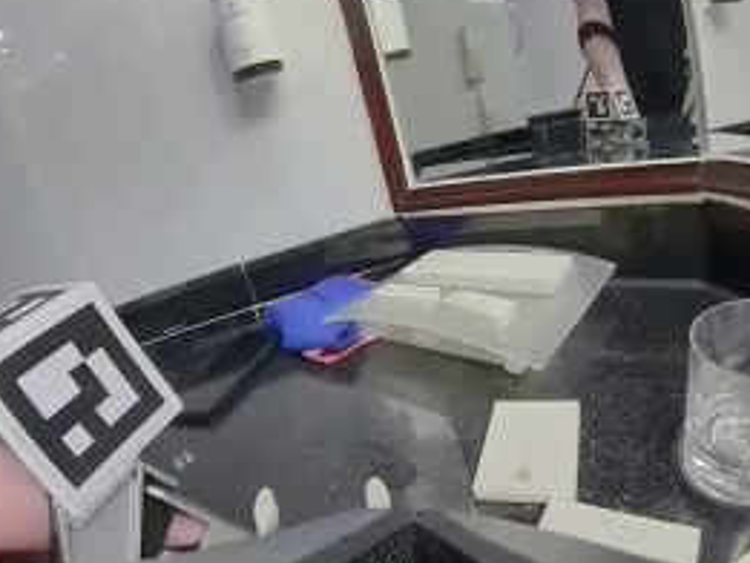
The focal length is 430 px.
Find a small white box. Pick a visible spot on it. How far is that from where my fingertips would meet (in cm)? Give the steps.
Where the fingertips would meet: pixel (393, 492), depth ≈ 10.7 cm
Small white box: pixel (527, 455), depth ≈ 26.4 cm
Ahead = object depth - fingertip depth = 26.4 - 10.7 = 15.7 cm
Right of the fingertips ≈ 7.5 cm
Down from the fingertips ≈ 5.4 cm
Straight-line distance = sqrt(ahead^2 + right^2 + down^2) = sqrt(15.7^2 + 7.5^2 + 5.4^2) = 18.2 cm
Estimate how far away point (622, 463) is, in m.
0.249
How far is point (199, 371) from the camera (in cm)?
48.8
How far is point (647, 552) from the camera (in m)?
0.179
